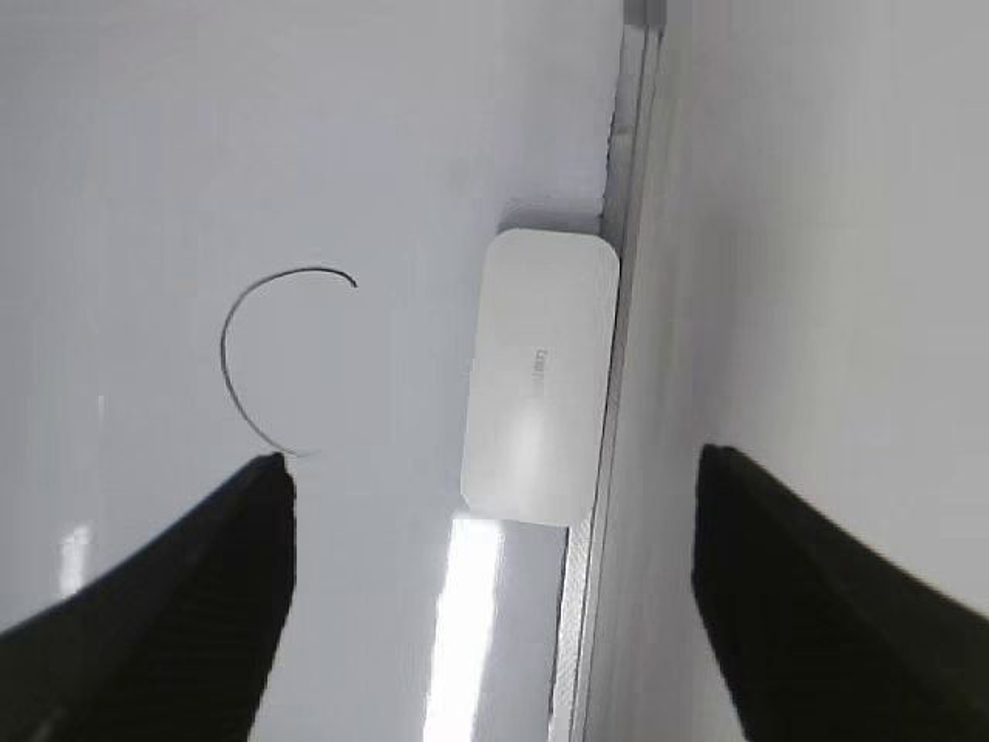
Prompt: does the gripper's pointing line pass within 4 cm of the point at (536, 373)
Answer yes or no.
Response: No

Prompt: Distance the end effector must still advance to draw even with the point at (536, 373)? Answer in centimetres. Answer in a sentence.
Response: The fingertips would draw even with the point at (536, 373) after a forward move of 21.9 cm.

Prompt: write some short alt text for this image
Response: a white rounded block beside a strip on a glossy pale surface, seen between two dark gripper fingers.

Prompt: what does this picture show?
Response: a white rounded rectangular object sits against a metal-looking strip on a shiny pale surface, with a thin dark curved line to its left and two dark gripper fingers at the bottom.

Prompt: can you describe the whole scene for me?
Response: the view looks onto a glossy, pale grey surface with bright reflections, and a greyish strip runs up it right of centre. a white rounded rectangular object with small faint markings rests along the strip, and a thin dark curve like an open c is off to the left. two blurry dark gripper fingers poke in from the lower left and lower right.

